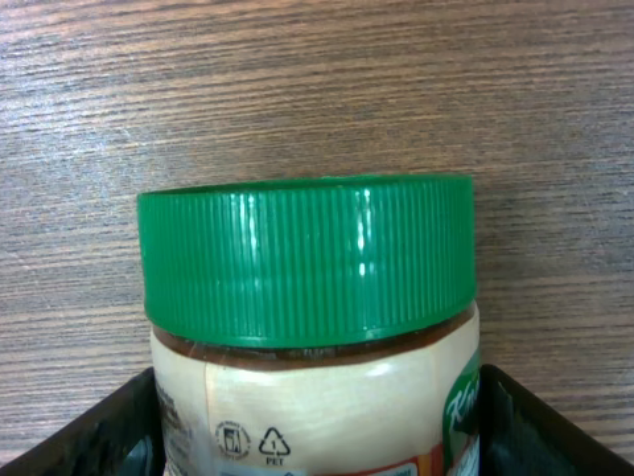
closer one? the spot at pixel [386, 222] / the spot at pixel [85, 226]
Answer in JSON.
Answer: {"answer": "spot at pixel [386, 222]"}
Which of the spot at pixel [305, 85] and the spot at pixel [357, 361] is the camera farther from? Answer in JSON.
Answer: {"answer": "spot at pixel [305, 85]"}
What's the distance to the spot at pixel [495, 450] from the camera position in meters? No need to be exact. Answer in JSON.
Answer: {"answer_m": 0.08}
